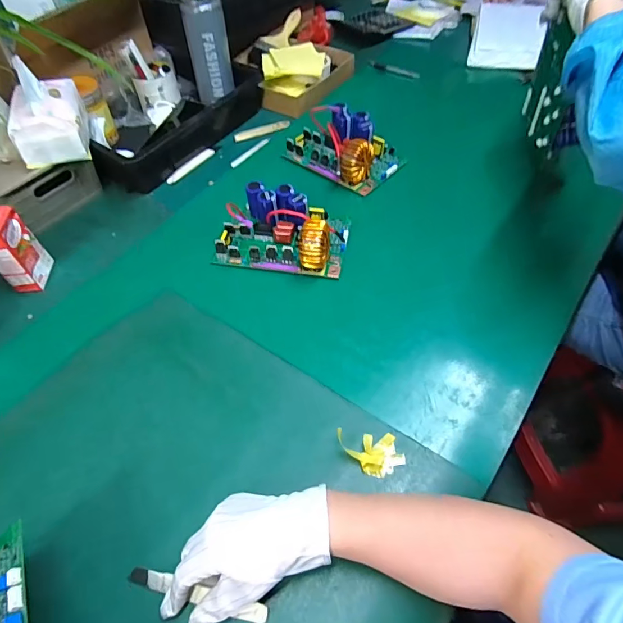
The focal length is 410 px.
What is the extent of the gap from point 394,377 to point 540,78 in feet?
1.72

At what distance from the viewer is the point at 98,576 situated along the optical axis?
1.192ft

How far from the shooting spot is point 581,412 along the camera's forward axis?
3.555 ft

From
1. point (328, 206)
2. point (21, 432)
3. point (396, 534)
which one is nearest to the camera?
point (396, 534)

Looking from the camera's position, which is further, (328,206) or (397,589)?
(328,206)

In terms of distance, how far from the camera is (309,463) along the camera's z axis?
43.8 cm

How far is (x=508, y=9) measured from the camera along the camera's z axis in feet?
3.02

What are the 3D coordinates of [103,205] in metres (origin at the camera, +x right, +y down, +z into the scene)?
(-0.367, -0.184, 0.726)

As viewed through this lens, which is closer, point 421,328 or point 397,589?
point 397,589

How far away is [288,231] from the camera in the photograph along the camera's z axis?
63.8 centimetres

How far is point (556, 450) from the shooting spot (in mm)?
1138

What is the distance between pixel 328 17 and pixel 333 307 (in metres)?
0.92

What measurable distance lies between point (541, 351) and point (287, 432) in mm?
317

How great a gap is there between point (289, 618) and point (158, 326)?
1.242 ft

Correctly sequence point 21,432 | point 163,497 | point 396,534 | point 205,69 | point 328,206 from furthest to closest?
point 205,69
point 328,206
point 21,432
point 163,497
point 396,534

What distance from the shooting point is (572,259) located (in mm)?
601

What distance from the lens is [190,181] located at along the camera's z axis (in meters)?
0.76

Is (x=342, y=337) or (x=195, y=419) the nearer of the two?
(x=195, y=419)

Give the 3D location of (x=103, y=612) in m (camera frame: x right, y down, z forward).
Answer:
(-0.187, 0.271, 0.344)

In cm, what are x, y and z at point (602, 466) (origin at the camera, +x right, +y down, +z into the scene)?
(58.3, 31.4, 83.7)

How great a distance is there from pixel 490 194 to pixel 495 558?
21.87 inches

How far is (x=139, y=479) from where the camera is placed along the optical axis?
17.09 inches

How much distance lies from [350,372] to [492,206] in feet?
1.25
